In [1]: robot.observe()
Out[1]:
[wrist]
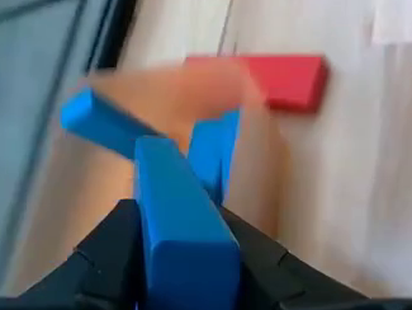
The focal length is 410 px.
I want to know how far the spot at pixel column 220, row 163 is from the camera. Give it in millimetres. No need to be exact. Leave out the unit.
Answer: 208
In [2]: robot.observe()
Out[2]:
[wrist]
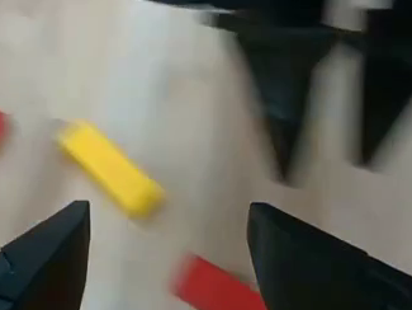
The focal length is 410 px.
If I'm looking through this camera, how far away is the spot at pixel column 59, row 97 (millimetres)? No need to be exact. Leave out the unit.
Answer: 294
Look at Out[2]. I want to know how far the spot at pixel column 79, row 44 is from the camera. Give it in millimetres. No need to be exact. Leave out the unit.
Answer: 321
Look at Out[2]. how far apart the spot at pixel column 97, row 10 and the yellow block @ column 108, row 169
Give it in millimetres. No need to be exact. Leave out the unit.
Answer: 159
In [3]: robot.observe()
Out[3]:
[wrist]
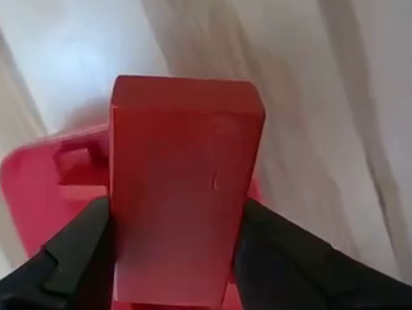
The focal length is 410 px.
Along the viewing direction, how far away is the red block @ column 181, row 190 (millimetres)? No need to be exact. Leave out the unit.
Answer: 85
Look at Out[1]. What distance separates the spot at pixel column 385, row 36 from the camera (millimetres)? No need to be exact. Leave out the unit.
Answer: 226
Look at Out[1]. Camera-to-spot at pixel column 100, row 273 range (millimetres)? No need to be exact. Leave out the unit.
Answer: 64
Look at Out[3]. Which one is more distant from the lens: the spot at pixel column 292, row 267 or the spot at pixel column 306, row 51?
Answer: spot at pixel column 306, row 51
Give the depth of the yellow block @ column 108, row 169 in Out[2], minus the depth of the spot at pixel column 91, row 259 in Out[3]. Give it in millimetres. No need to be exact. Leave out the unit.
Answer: 191
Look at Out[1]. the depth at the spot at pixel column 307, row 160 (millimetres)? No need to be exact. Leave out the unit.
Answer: 226
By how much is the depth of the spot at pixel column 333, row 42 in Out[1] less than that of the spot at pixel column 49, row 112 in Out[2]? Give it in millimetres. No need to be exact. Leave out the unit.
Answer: 46
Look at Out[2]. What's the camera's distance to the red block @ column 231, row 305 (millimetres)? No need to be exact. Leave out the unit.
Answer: 241
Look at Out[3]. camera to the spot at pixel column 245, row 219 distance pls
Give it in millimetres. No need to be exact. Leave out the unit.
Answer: 94
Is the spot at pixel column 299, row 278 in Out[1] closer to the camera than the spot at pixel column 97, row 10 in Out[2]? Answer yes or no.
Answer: Yes.
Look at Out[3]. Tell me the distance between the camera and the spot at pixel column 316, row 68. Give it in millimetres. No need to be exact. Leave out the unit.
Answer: 247
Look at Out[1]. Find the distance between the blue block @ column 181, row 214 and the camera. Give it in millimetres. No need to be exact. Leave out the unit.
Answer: 77
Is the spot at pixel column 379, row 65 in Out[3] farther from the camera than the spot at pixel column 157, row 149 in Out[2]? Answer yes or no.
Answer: No.
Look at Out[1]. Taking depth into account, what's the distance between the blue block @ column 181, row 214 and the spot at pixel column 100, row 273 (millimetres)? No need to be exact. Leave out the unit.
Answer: 19
